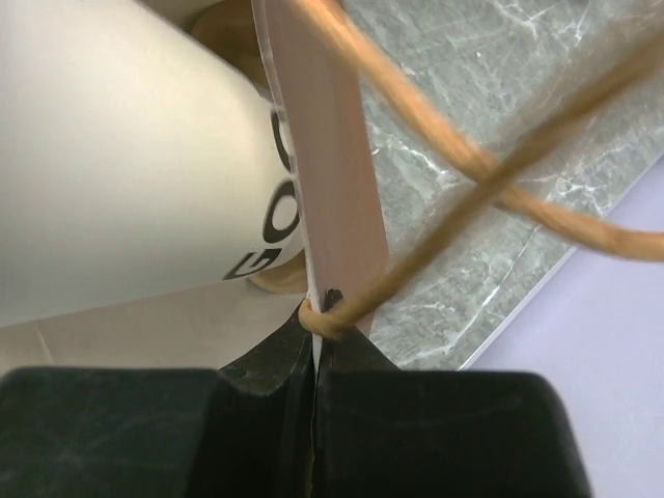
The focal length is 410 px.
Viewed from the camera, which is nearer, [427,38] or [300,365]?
[300,365]

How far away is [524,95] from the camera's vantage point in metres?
0.446

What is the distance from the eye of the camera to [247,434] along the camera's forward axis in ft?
0.150

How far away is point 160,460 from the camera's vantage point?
30mm

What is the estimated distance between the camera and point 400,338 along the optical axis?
0.441m

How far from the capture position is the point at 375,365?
81mm

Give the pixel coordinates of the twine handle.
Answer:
(467, 155)

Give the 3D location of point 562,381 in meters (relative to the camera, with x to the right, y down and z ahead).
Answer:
(0.243, 0.147, 0.441)

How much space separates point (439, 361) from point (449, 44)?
339 millimetres

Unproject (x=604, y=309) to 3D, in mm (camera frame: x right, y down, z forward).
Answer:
(311, 74, 475)

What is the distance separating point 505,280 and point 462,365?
11.3cm

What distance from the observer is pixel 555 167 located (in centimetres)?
47.9

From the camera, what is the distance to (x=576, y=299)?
0.509m

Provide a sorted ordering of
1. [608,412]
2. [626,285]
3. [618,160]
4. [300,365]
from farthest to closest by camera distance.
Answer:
[618,160] → [626,285] → [608,412] → [300,365]

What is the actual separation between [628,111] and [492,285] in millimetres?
285

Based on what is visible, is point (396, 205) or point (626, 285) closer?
point (396, 205)

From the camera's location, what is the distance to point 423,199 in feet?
1.386

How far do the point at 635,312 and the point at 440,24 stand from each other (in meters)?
0.374
